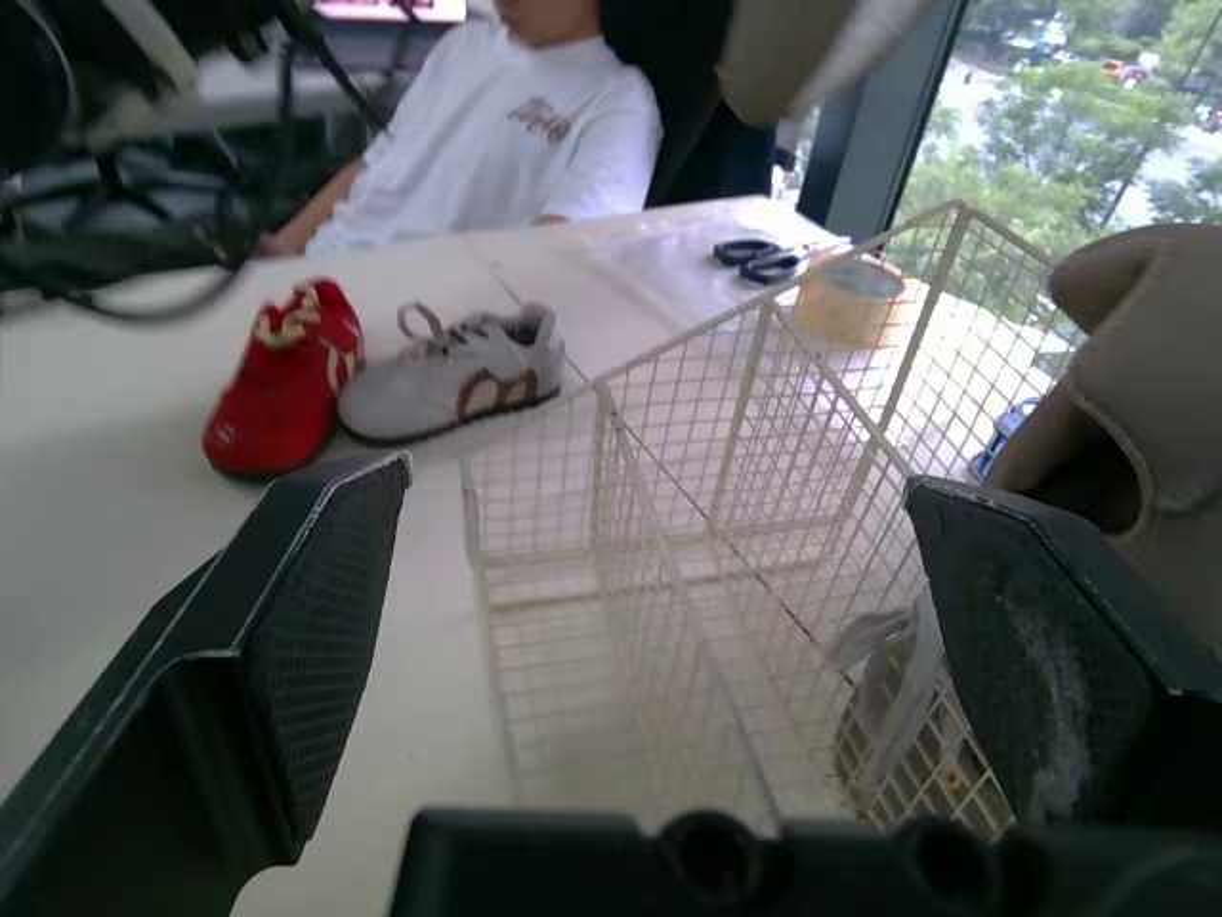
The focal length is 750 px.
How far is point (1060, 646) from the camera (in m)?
0.07
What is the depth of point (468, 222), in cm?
94.3
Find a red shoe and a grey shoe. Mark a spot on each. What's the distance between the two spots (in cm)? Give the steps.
Red shoe: pixel (273, 419), depth ≈ 46.3 cm
Grey shoe: pixel (482, 367), depth ≈ 49.0 cm
Gap across the image ≈ 13.0 cm
Depth gap = 49.0 − 46.3 = 2.7 cm
Total distance = √(gap across the image² + depth gap²) = √(13.0² + 2.7²) = 13.3 cm
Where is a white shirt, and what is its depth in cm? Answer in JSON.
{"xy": [506, 134], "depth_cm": 94.3}
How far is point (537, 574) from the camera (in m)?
0.41
